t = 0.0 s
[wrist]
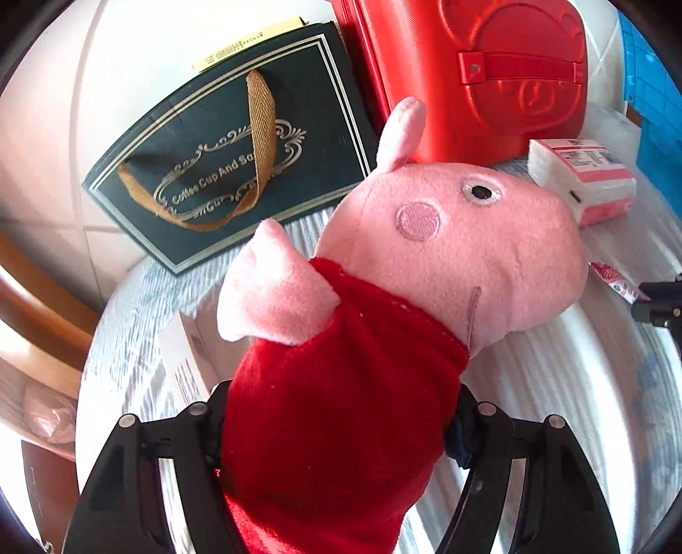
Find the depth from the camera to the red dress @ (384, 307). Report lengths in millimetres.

about 71 mm

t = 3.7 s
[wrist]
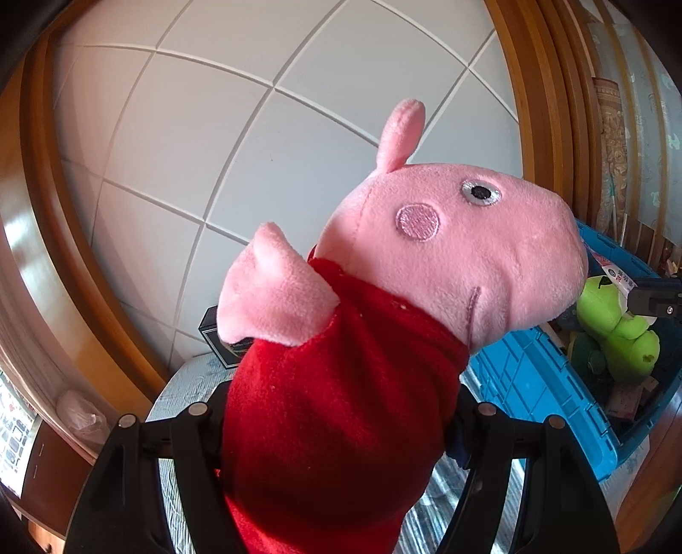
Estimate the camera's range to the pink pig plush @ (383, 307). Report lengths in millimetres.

about 73 mm

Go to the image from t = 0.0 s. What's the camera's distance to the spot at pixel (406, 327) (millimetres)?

about 70 mm

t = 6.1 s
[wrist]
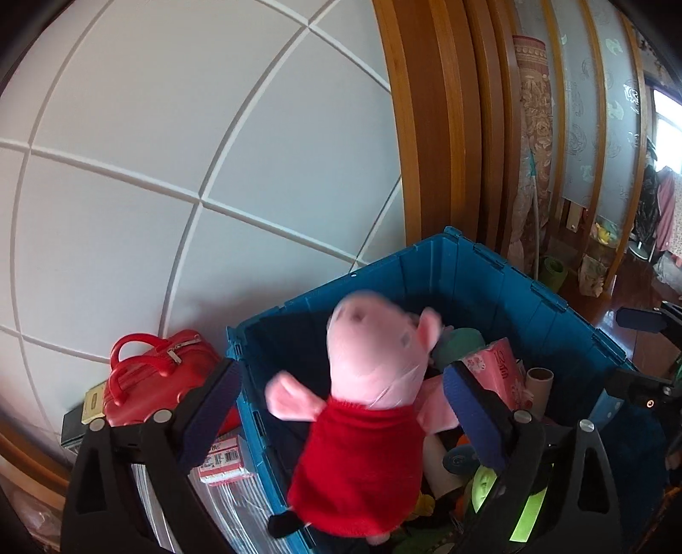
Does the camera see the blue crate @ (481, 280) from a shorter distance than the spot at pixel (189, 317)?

yes

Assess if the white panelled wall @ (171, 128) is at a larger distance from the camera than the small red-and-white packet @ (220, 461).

no

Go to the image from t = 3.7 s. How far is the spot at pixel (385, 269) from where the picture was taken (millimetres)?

about 76 mm

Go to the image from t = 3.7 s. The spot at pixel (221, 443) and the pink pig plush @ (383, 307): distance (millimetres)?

about 65 mm

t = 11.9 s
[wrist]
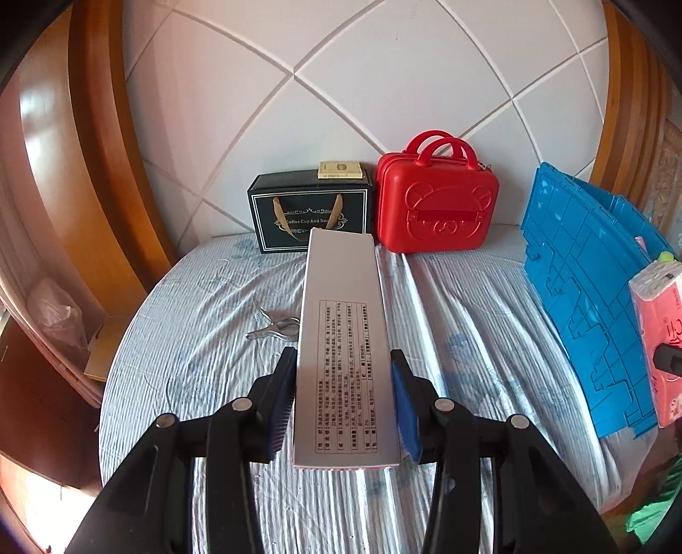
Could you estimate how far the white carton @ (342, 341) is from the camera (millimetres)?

about 102 mm

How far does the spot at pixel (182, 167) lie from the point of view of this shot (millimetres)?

about 568 mm

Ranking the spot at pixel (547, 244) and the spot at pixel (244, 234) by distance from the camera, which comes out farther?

the spot at pixel (244, 234)

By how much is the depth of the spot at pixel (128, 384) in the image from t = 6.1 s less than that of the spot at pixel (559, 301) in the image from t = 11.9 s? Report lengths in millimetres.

56 mm

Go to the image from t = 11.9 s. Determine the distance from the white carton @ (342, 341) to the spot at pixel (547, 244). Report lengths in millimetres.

about 570 mm

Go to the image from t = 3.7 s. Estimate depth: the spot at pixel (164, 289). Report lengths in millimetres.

about 728 mm

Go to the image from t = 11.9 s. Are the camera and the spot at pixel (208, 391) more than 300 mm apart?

yes

